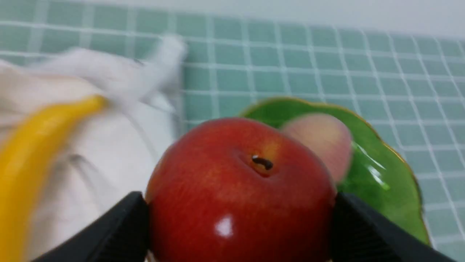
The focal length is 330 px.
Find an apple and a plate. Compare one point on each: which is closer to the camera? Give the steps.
Apple: at (241, 192), depth: about 9.1 cm
Plate: at (380, 180), depth: about 35.3 cm
Depths: 9.1 < 35.3
Closer: apple
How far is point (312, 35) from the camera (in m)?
0.463
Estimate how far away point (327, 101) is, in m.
0.416
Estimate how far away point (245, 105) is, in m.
0.377
